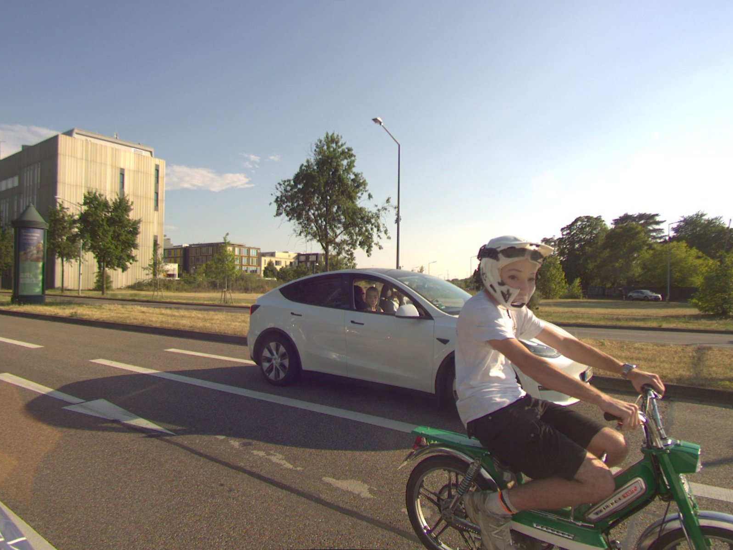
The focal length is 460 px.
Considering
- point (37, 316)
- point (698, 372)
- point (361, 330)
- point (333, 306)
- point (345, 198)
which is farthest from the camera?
point (345, 198)

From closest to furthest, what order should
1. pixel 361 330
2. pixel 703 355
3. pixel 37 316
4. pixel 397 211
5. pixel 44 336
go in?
pixel 361 330, pixel 703 355, pixel 44 336, pixel 37 316, pixel 397 211

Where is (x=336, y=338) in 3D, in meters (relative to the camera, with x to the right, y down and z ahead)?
(-0.37, 0.76, 5.69)

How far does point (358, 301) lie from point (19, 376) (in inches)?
217

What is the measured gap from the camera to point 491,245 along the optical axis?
218 centimetres

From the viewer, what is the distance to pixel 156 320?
14.9 meters

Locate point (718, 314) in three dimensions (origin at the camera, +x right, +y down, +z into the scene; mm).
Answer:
(17976, 1956, 24399)

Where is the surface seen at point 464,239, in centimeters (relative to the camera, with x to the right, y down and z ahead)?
(51, -18, 242)

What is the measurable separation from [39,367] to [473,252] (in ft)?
27.5

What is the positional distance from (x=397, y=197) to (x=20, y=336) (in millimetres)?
19080

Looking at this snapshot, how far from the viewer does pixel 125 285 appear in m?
76.3

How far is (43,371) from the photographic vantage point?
731 cm

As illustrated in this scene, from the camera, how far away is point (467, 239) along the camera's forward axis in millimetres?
2303

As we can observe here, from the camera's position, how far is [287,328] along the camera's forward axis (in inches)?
240

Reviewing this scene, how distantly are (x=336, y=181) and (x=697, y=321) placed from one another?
1873 centimetres

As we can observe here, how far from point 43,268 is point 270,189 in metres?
13.0

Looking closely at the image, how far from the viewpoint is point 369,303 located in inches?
237

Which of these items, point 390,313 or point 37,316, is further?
point 37,316

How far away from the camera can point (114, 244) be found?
48605mm

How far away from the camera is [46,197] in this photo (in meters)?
70.0

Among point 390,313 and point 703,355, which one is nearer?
point 390,313

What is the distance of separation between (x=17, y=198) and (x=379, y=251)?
78.9m

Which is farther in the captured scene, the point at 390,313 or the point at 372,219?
the point at 372,219
